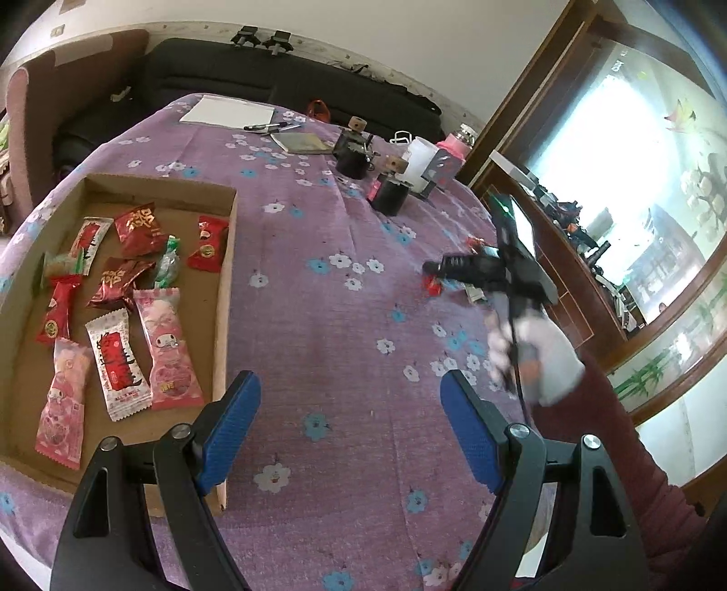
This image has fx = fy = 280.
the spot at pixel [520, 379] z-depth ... 24 centimetres.
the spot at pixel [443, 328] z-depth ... 34 centimetres.
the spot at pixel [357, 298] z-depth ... 30 centimetres.
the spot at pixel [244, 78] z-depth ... 103 centimetres.
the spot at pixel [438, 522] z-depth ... 18 centimetres.
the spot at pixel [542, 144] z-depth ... 120 centimetres.
